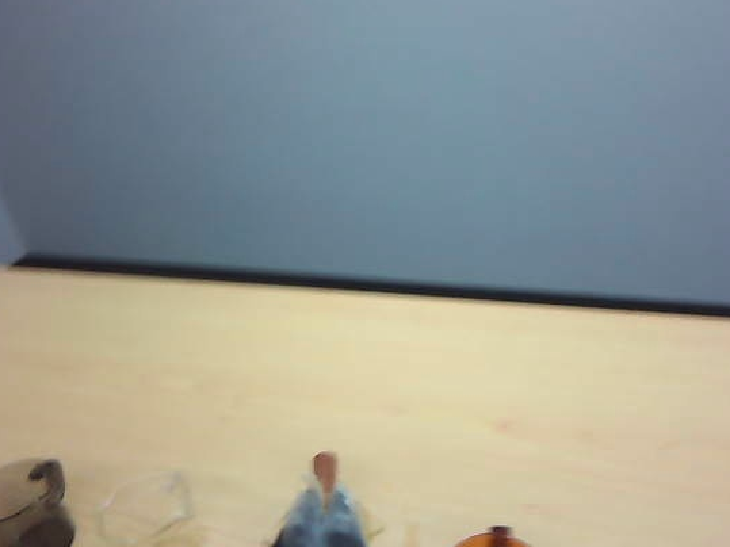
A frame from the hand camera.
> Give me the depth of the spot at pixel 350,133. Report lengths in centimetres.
120.4cm.
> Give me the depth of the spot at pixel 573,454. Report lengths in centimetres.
49.4cm.
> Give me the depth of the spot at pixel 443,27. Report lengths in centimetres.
103.1cm.
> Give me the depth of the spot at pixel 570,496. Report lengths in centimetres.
46.1cm.
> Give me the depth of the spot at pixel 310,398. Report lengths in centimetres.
59.3cm.
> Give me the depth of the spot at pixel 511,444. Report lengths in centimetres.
51.1cm.
